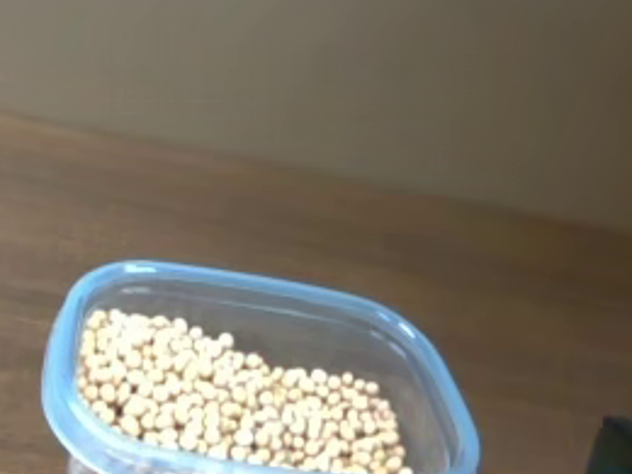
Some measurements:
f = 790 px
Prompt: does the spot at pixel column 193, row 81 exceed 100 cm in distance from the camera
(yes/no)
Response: no

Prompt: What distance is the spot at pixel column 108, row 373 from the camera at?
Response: 28.6 cm

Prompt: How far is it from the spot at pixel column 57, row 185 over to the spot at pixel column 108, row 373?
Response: 26.6 cm

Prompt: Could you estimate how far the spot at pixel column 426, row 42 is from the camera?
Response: 62.3 cm

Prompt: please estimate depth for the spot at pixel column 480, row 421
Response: 44.6 cm

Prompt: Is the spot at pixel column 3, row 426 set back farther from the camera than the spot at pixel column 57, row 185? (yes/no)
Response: no

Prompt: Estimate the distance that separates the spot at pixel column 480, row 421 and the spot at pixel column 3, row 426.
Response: 24.7 cm

